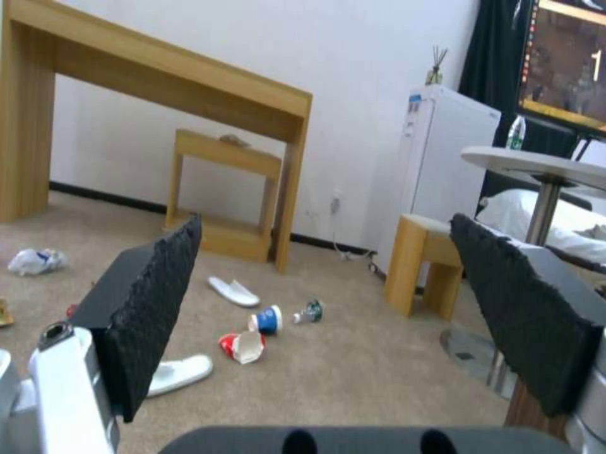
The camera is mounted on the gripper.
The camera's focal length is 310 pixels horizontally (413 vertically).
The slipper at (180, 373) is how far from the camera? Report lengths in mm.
About 842 mm.
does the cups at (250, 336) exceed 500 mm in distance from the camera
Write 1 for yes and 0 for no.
1
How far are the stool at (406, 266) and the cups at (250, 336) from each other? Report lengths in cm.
About 104 cm.
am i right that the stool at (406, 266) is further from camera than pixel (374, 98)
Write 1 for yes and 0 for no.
0
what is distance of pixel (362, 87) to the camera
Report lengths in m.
About 2.32 m.
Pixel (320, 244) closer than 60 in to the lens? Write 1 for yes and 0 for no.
0
